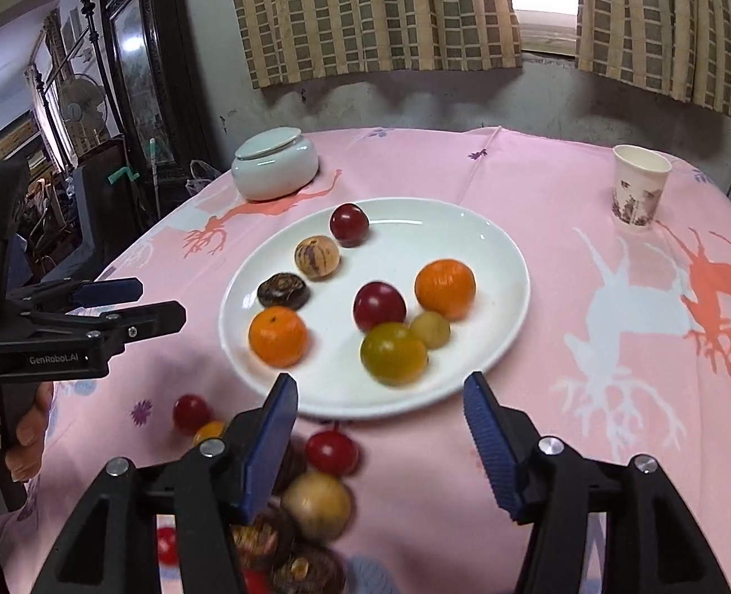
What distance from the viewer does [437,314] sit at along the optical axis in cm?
23.5

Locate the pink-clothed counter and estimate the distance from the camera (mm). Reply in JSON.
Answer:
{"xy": [583, 206], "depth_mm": 335}

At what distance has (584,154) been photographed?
42.4 cm

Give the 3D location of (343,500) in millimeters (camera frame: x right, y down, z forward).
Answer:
(-13, 112, 166)

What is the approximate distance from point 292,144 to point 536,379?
1.455 feet

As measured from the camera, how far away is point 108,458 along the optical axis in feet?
0.707

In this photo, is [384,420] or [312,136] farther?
[312,136]

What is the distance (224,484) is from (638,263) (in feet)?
1.186

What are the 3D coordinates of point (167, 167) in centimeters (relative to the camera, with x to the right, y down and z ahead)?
(-93.3, -59.8, 133.7)

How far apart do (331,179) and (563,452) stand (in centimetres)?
48.0

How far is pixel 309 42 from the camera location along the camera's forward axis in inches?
34.39

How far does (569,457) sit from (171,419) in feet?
0.930

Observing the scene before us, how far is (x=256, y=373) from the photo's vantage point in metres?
0.233

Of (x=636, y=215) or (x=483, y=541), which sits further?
(x=636, y=215)

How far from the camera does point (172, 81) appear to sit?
104.0cm

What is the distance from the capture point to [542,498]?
0.199ft

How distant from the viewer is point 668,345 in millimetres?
189

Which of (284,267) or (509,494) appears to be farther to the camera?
(284,267)
